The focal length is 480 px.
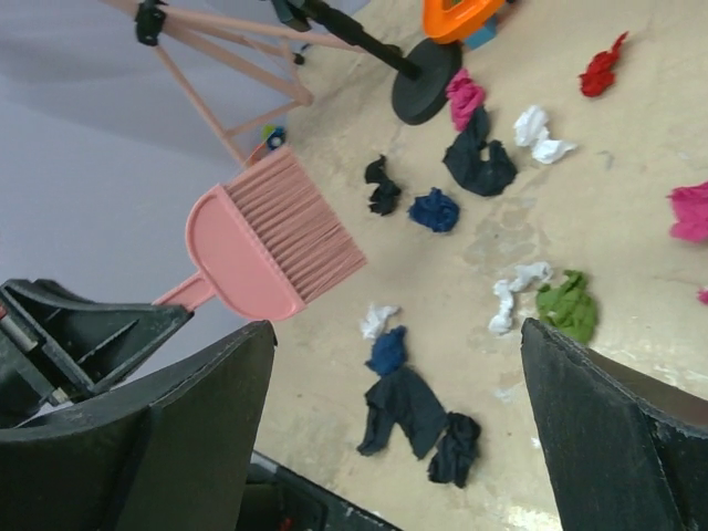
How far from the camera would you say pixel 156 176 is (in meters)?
0.83

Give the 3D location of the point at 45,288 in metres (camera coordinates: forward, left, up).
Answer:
(0.382, 0.231, -0.017)

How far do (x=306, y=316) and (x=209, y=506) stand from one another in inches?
22.81

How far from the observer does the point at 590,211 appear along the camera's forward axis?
366 millimetres

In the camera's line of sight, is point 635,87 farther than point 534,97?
No

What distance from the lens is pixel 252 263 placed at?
390mm

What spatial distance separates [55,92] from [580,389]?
876 mm

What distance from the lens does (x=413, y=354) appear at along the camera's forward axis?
0.49 meters

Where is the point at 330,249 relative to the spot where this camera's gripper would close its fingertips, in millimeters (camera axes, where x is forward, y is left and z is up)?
(250, 31, 41)

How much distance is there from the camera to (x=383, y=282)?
0.56 meters

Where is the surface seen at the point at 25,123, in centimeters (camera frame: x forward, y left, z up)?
(73.8, 47.2, 20.6)

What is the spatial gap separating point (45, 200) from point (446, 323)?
628 mm

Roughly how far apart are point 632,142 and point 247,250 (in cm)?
31.1

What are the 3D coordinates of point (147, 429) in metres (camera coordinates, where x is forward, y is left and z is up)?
(0.079, 0.033, -0.026)

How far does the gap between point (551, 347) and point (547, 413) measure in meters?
0.02

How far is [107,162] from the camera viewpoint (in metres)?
0.80

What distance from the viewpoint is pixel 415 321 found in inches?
19.73

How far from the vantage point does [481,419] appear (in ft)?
1.32

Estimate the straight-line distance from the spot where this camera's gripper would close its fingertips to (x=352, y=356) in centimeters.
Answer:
43.5

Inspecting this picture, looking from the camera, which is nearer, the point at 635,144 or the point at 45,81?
the point at 635,144

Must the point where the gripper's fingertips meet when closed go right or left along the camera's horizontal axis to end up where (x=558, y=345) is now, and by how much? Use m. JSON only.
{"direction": "right", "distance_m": 0.038}

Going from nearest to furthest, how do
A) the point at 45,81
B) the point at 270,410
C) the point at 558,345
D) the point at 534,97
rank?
1. the point at 558,345
2. the point at 534,97
3. the point at 270,410
4. the point at 45,81

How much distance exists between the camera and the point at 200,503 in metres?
0.10

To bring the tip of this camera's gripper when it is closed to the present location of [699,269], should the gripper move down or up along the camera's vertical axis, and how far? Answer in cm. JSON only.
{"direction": "up", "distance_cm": 2.6}

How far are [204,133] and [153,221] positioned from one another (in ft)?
0.61

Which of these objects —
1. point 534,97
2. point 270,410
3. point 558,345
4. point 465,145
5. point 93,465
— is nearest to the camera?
point 93,465
